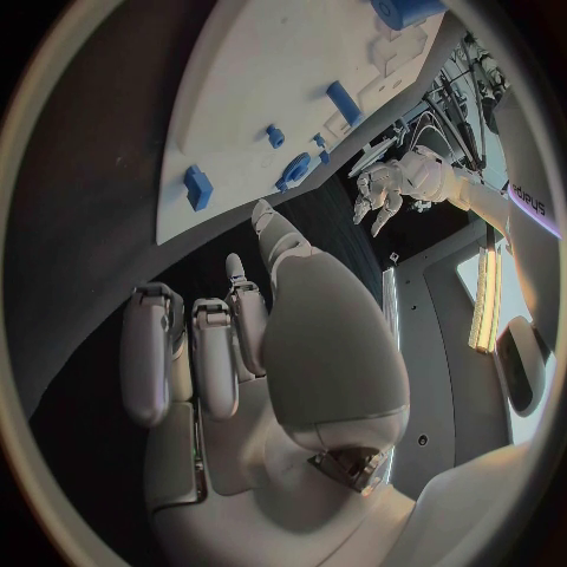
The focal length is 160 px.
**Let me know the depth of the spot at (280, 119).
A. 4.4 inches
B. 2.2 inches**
A

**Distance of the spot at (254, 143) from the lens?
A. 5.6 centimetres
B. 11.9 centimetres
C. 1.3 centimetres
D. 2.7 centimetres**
B

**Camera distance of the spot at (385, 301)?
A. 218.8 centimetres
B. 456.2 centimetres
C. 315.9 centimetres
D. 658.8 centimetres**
A

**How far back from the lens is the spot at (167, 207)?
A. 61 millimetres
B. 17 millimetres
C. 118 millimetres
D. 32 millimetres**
C

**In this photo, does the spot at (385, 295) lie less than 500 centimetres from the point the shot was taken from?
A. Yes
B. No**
A

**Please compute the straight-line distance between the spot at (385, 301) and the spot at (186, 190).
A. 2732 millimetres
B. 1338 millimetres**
A

